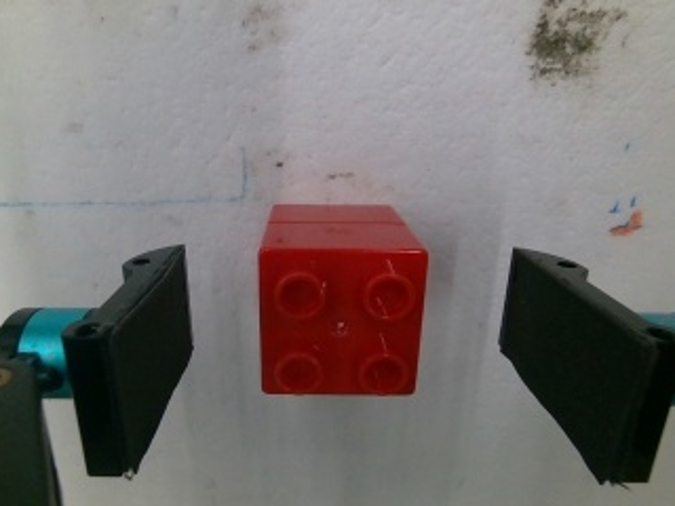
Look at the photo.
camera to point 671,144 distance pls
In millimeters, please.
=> 126 mm.
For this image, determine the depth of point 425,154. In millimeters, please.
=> 121 mm.
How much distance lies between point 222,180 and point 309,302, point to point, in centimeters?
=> 5.2 cm.
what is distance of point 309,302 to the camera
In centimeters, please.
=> 8.3 cm.
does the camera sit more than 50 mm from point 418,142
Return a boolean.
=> True
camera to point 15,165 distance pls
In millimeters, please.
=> 113 mm.
